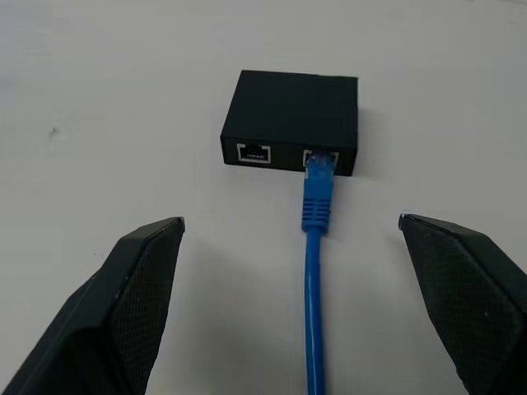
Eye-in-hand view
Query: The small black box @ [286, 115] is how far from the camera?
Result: 5.3 inches
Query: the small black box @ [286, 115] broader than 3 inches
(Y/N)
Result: N
